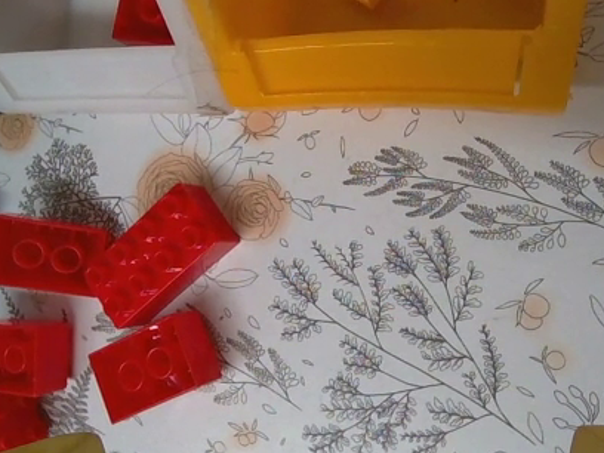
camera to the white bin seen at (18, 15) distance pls Around 264 millimetres.
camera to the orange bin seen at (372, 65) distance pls Around 192 millimetres.
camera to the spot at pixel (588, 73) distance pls Around 202 millimetres.
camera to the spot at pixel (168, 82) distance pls Around 224 millimetres.
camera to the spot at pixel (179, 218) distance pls Around 243 millimetres.
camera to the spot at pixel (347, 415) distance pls Around 232 millimetres.
